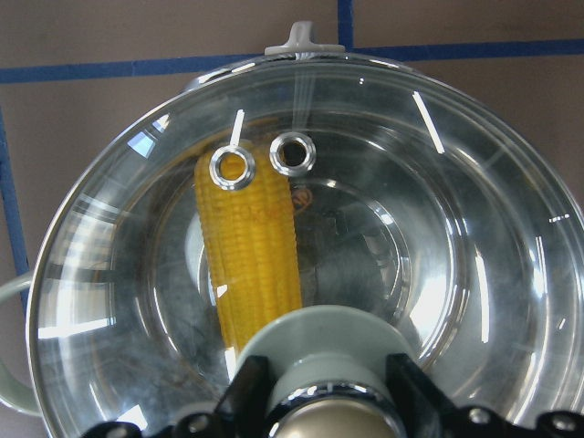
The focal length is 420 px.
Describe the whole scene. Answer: A pot with a clear lid sits on a brown surface marked with lines of blue tape. A yellow ear of corn can be seen through the lid, and light reflects off the shiny surfaces. A dark gripper is at the bottom of the view, around the lid's knob.
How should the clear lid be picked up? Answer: By the knob on top
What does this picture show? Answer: A robot gripper is over the knob of a clear lid covering a pot that has a yellow ear of corn inside.
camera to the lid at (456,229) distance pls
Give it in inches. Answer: roughly 9.4 inches
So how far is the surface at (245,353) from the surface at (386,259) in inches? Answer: roughly 6.1 inches
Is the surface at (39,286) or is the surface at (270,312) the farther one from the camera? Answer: the surface at (270,312)
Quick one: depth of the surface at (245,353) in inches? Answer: roughly 5.5 inches
